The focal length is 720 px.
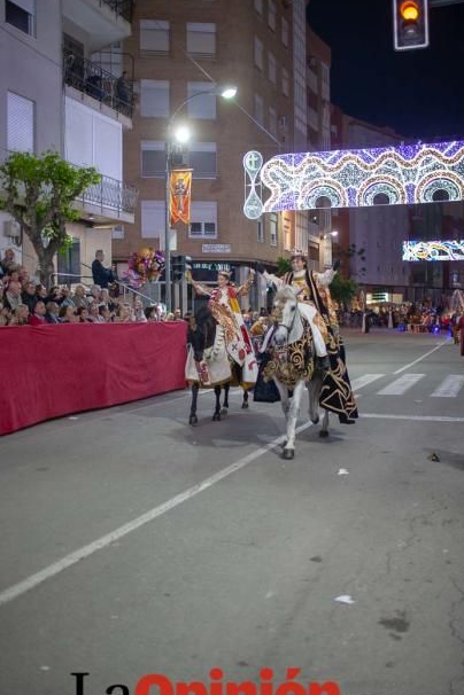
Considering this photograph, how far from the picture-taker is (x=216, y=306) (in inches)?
456

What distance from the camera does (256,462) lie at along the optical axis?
27.1 ft

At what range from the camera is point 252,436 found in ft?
32.8

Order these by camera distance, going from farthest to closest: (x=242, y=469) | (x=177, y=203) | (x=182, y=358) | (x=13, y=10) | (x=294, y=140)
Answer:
(x=294, y=140) > (x=177, y=203) > (x=13, y=10) > (x=182, y=358) > (x=242, y=469)

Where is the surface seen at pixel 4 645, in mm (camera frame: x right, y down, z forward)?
(-1192, 1557, 3804)

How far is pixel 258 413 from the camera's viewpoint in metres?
12.4

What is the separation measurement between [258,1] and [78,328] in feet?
139

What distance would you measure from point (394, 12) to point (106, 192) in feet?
57.4

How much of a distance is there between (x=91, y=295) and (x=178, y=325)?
4.47 m

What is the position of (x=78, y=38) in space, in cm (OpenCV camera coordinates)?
(-586, -1182, 2732)

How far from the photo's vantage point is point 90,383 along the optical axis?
13.0 metres

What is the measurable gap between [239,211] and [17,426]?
36.8 meters

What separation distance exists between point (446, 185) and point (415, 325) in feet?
120

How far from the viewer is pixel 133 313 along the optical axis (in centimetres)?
2011

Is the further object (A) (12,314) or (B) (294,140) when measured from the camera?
(B) (294,140)

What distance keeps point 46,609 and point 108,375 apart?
30.9ft

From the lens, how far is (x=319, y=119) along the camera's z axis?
6633cm

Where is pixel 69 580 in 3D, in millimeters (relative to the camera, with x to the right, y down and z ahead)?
(-1051, 1511, 4700)

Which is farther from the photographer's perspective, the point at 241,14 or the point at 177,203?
the point at 241,14

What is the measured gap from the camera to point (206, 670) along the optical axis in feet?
11.6

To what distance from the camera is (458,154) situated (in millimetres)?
25183

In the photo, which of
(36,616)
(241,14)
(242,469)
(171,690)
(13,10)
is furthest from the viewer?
(241,14)

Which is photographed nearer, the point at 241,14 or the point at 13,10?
the point at 13,10
